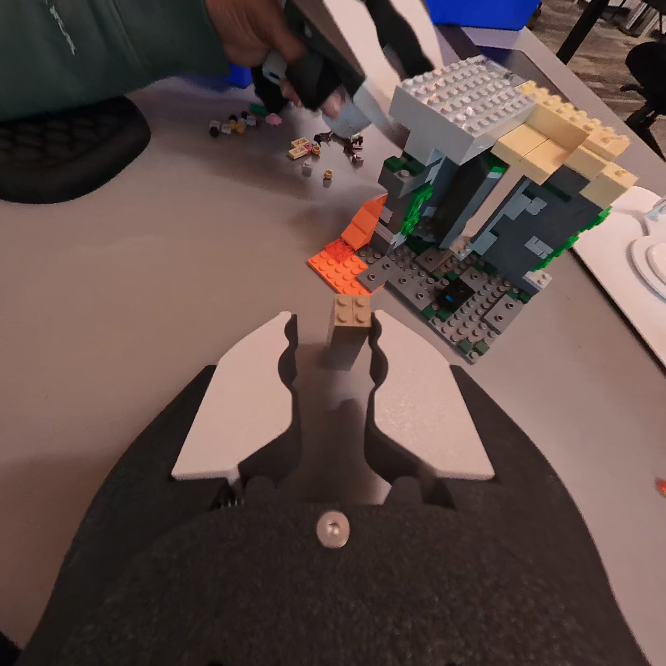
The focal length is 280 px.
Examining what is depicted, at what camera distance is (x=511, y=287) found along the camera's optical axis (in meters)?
0.214

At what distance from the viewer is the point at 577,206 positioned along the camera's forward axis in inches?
6.18

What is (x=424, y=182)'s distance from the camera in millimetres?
165

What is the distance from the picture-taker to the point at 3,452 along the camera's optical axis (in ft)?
0.422

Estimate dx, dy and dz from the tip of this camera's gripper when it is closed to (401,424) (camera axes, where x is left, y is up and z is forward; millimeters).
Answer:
(-18, -33, -71)

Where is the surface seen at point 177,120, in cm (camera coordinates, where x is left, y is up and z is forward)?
(13.9, 18.8, 24.8)

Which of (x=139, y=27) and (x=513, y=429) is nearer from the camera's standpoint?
(x=513, y=429)

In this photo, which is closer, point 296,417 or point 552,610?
point 552,610

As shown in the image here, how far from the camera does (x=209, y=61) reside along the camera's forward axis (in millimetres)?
211

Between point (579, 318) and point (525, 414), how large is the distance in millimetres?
102

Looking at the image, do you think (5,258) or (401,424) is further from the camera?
(5,258)

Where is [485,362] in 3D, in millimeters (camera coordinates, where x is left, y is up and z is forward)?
(-103, -20, 188)

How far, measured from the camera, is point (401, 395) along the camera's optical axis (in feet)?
0.268

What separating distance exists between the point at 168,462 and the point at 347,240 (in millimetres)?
179

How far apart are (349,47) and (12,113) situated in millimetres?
228

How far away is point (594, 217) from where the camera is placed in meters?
0.155

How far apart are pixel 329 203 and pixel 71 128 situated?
0.190m

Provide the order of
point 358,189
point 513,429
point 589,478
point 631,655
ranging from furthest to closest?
point 358,189
point 589,478
point 513,429
point 631,655

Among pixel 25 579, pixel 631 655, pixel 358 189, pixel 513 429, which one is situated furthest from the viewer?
pixel 358 189

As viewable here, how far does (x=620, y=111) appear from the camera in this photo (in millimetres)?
2159

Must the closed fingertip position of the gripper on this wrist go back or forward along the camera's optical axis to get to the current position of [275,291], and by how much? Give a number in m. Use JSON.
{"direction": "forward", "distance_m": 0.044}

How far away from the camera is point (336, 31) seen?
0.148 meters

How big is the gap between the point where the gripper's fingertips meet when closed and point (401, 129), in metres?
0.131

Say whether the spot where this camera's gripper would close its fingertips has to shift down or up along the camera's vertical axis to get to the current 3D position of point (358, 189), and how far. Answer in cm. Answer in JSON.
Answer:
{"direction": "up", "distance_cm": 11.7}

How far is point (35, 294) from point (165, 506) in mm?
185

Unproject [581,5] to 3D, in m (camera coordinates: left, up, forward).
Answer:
(-2.910, 3.846, 3.277)

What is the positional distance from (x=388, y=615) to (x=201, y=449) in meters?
0.050
